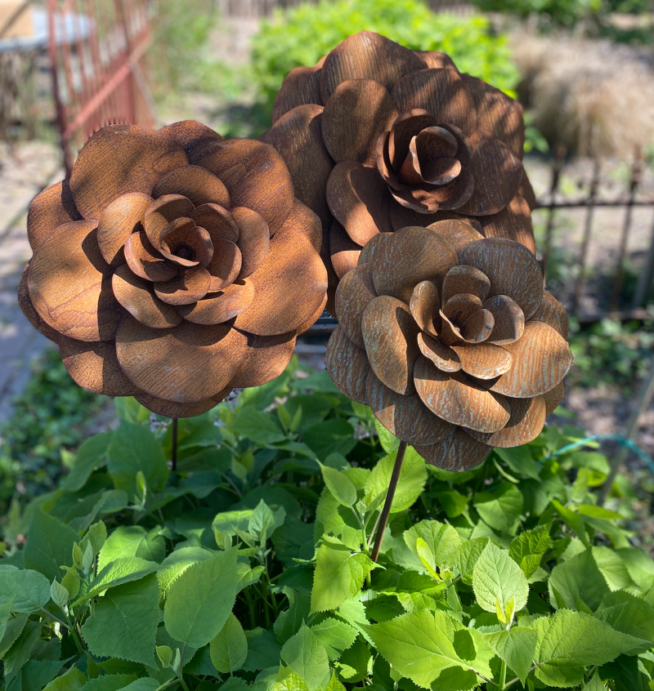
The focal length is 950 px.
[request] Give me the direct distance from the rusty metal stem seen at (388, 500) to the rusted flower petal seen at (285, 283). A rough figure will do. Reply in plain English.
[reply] The distance separating the rusty metal stem seen at (388, 500) and the rusted flower petal seen at (285, 283) is roughly 0.23 m.
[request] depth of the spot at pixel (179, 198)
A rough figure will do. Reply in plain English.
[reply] The camera depth at the spot at pixel (179, 198) is 0.81 m.
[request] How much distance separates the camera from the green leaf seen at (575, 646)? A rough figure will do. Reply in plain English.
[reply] In this image, the depth of the green leaf seen at (575, 646) is roughly 0.88 m.
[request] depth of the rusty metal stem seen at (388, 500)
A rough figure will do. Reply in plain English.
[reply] Measured from the camera, the rusty metal stem seen at (388, 500) is 0.88 m away.
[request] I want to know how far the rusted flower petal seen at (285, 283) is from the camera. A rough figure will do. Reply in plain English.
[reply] The depth of the rusted flower petal seen at (285, 283) is 0.82 m.
